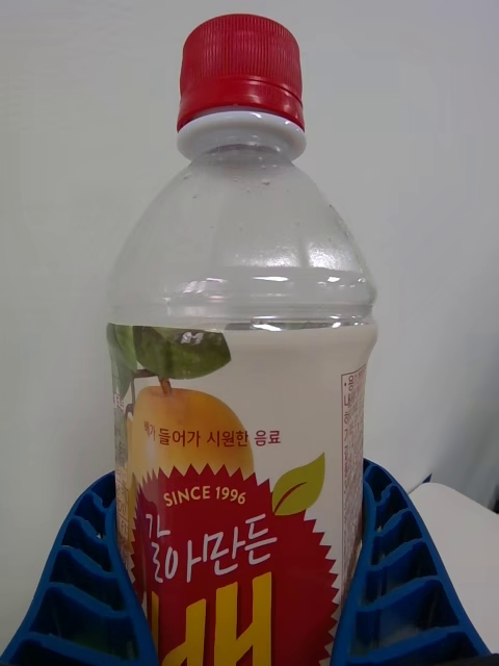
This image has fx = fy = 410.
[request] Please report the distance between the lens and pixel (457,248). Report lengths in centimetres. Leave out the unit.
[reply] 47.5
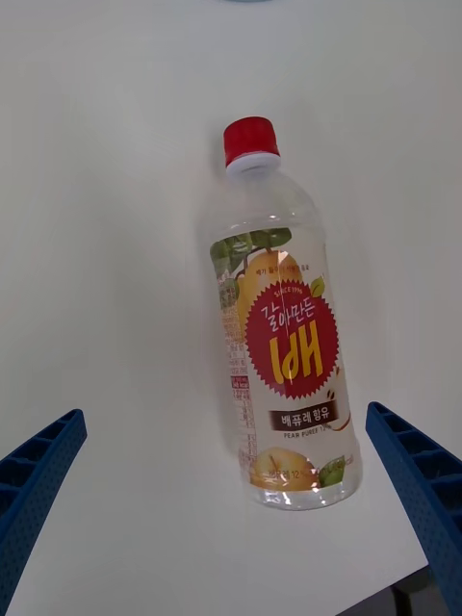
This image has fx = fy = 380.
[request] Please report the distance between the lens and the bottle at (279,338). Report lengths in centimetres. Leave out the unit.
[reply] 18.5
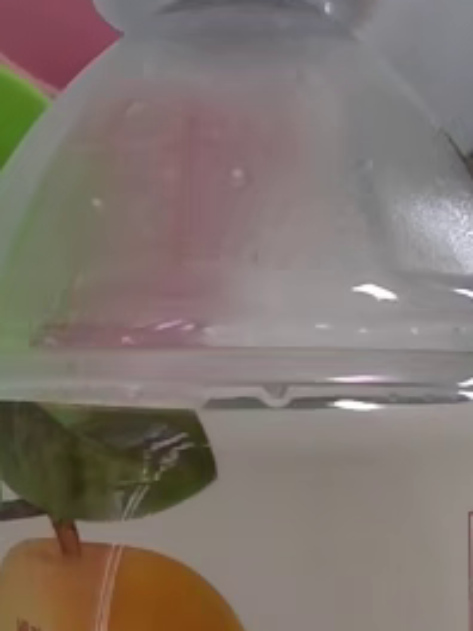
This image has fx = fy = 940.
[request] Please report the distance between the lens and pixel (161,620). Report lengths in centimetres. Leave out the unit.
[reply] 7.3
